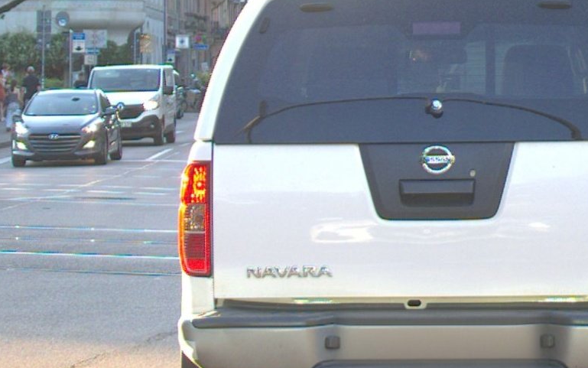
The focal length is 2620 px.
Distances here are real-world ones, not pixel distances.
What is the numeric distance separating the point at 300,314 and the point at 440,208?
565mm

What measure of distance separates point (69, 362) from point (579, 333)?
5465 mm

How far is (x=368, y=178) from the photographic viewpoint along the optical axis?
842 centimetres

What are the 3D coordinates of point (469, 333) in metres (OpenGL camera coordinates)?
(0.56, -0.48, -8.43)

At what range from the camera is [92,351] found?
14.0 metres

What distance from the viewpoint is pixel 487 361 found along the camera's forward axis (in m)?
8.37

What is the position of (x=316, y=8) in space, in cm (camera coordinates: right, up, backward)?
(7, 57, -864)

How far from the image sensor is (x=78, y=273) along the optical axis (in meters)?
19.4

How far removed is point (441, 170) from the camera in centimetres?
839

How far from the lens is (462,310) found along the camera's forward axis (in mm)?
8350

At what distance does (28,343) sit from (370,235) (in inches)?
247

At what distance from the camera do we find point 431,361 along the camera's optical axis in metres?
8.40

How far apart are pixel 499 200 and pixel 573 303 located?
400 mm

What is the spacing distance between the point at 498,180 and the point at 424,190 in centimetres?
24

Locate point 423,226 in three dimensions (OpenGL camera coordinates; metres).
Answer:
(0.42, -0.14, -8.37)

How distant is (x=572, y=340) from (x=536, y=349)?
0.39 ft

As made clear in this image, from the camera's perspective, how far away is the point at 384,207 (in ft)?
27.5

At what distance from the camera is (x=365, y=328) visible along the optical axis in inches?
330

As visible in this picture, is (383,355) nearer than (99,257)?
Yes
